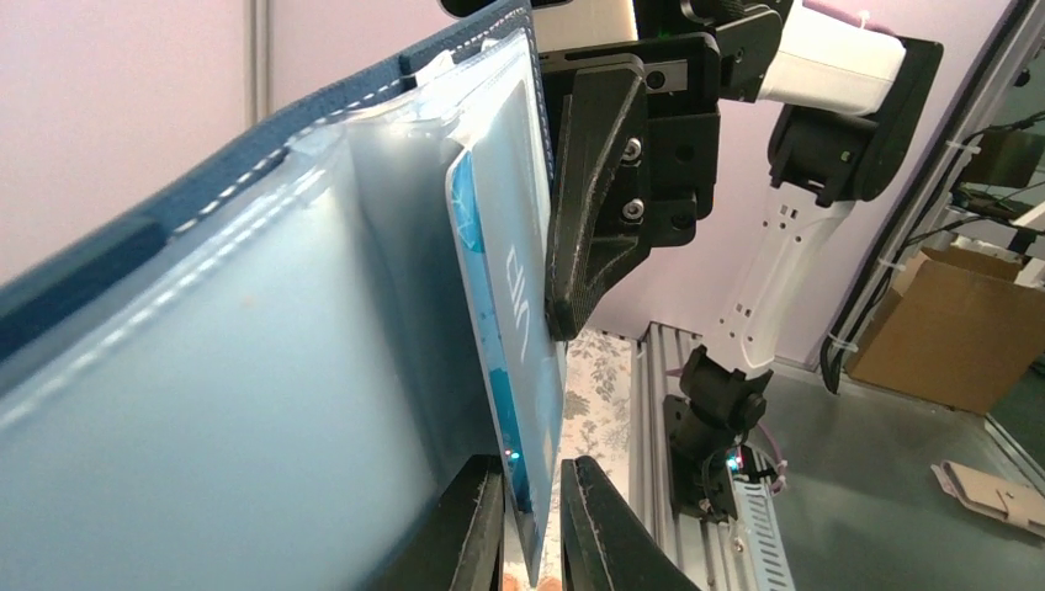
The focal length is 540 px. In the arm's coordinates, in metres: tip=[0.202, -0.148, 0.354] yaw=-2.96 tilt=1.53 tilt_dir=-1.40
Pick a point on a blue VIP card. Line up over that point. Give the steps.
Blue VIP card: pixel (498, 218)
Spot straight below the gripper: (534, 486)
Gap right in the picture ≈ -0.015 m
Gap up in the picture ≈ 0.014 m
Picture right, in the arm's axes = (cos(yaw), sin(yaw)) = (cos(-2.96), sin(-2.96)) = (-0.984, -0.181)
Picture up, in the arm's axes = (-sin(yaw), cos(yaw)) = (0.181, -0.984)
Move = gap right · picture right + gap up · picture up = -0.015 · (-0.984, -0.181) + 0.014 · (0.181, -0.984) = (0.017, -0.011) m
Target = tip + move = (0.202, -0.148) + (0.017, -0.011) = (0.219, -0.159) m
Length of the move = √(0.017² + (-0.011)²) = 0.02025 m
Lined up before the move (within 0.02 m)? 0.02025 ≥ 0.02, so no
